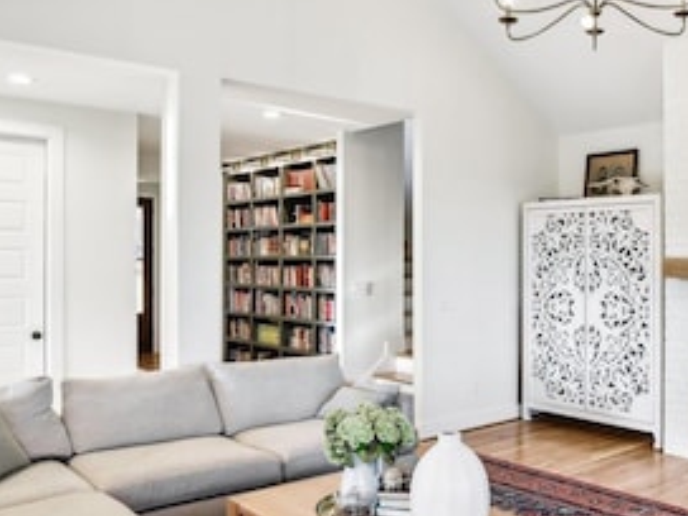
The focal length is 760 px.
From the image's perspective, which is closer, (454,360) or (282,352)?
(454,360)

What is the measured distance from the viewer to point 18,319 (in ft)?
18.7

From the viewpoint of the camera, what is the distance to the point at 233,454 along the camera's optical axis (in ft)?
12.3

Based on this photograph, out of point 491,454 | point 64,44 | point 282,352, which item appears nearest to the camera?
point 64,44

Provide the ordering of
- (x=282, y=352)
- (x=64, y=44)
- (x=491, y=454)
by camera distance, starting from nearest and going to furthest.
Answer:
(x=64, y=44)
(x=491, y=454)
(x=282, y=352)

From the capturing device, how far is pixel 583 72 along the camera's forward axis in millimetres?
5729

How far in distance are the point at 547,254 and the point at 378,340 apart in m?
1.66

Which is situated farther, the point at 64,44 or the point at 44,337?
the point at 44,337

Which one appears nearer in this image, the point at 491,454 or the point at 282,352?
the point at 491,454

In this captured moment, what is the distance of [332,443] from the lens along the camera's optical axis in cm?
280

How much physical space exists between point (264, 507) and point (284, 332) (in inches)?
180

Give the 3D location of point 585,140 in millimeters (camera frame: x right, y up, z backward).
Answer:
(2111, 1027, -6390)

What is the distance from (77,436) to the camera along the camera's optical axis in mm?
3913

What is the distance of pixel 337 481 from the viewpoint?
10.8 feet

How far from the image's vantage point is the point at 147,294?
1061cm

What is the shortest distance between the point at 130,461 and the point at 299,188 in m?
4.08

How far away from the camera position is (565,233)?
5.91 meters

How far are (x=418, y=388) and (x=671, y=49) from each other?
303 centimetres

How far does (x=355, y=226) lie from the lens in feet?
21.3

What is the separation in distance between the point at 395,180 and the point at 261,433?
318 centimetres

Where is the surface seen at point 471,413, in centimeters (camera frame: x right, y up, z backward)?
(104, -125, -598)

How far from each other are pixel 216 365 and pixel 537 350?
9.39 ft

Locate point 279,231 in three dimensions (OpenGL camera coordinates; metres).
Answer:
(-0.58, 0.26, -7.71)
